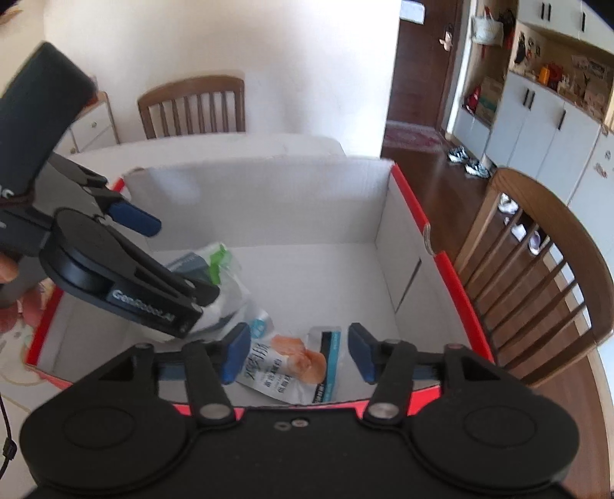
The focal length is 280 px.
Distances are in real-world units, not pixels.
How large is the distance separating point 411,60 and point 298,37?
6.360ft

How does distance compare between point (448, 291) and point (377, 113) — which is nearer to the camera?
point (448, 291)

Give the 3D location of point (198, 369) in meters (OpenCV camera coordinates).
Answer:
(-0.029, 0.030, 0.073)

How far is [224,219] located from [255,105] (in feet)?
3.28

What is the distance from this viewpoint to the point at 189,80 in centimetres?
89.5

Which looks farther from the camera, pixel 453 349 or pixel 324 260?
pixel 324 260

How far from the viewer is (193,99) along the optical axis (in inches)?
38.89

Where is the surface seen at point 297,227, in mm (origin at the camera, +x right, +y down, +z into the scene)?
(-3, -37, 304)

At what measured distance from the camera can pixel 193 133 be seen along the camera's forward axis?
1.09 metres

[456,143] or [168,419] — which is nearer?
[168,419]

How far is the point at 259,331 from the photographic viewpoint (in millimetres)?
232

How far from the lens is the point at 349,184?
26.8 centimetres

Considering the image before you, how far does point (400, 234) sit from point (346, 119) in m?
1.06

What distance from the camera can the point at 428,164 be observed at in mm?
2067

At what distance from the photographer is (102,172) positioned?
45.9 centimetres

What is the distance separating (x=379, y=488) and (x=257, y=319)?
20.5cm

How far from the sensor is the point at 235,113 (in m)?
1.02
